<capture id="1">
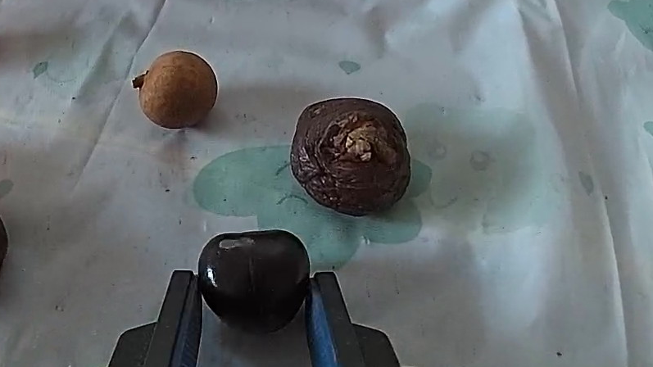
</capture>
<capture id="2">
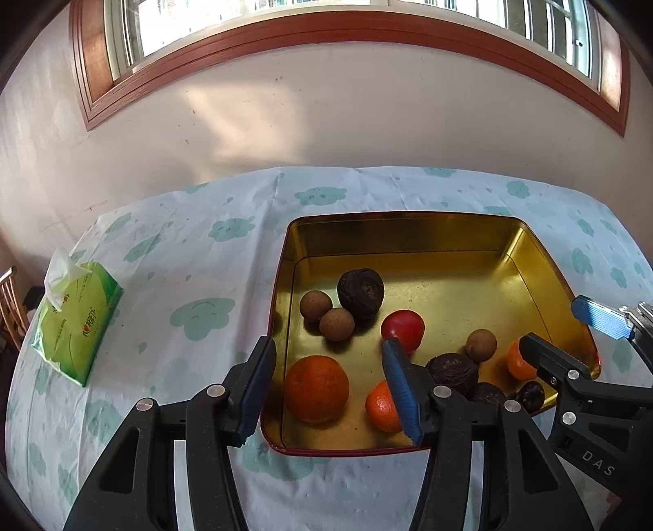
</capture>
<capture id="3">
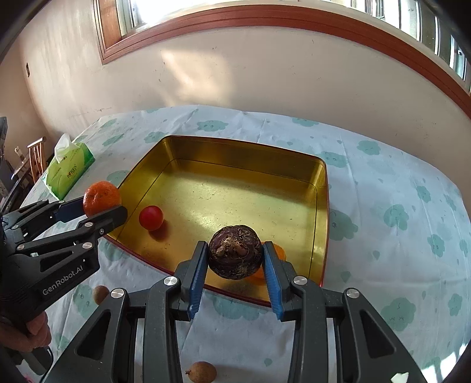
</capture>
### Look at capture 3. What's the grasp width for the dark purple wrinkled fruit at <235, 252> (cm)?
About 3 centimeters.

